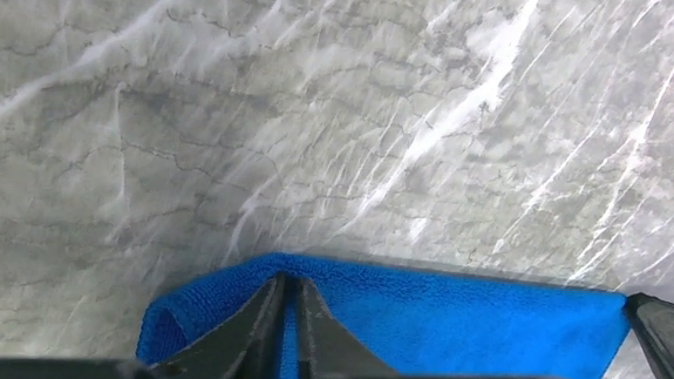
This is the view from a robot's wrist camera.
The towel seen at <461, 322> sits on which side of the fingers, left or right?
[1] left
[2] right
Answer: 2
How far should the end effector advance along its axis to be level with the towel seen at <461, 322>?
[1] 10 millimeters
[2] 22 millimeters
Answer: 2
